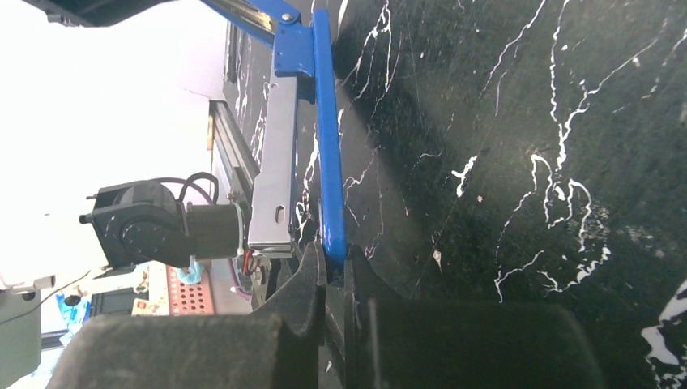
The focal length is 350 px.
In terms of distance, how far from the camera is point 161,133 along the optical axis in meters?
0.607

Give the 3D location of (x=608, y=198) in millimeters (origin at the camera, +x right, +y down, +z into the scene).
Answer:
(65, 0, 86)

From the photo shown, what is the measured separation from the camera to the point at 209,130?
64.5 cm

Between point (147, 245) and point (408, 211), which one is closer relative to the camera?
point (408, 211)

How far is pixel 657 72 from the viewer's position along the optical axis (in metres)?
0.077

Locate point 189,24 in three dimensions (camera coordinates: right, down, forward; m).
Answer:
(-0.239, -0.269, 0.540)

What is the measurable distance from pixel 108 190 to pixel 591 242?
1.312 ft

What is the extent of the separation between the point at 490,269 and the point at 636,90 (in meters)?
0.064

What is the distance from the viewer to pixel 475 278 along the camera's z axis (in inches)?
4.84

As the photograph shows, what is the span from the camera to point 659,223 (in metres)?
0.077

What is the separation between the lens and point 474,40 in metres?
0.120

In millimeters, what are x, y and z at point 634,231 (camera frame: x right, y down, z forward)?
(68, 8, 81)

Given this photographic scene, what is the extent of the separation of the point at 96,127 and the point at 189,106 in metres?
0.145

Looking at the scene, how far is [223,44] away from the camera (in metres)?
0.576

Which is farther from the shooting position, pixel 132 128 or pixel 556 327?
pixel 132 128

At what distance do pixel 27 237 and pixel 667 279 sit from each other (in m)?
0.413

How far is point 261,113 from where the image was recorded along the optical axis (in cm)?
36.0

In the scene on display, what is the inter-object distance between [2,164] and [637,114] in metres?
0.740

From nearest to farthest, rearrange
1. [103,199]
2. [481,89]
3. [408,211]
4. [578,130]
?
[578,130] < [481,89] < [408,211] < [103,199]

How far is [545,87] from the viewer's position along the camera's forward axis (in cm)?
9.9

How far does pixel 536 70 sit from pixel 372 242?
0.357 feet

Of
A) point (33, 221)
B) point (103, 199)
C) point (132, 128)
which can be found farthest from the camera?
point (132, 128)
